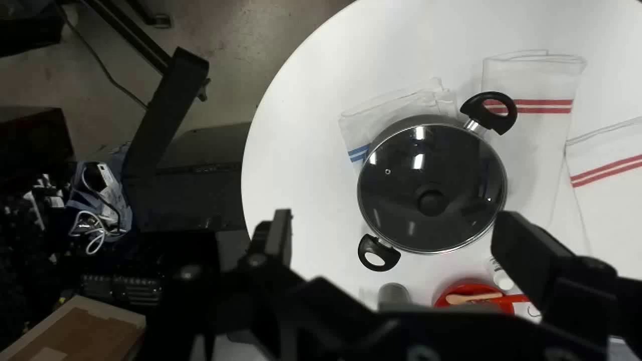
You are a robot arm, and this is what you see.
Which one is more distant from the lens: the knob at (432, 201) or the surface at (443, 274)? the surface at (443, 274)
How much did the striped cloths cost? I can't tell from the photo how much the cloths cost.
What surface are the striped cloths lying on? They are lying on a white table with a curved edge.
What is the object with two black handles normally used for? Cooking food
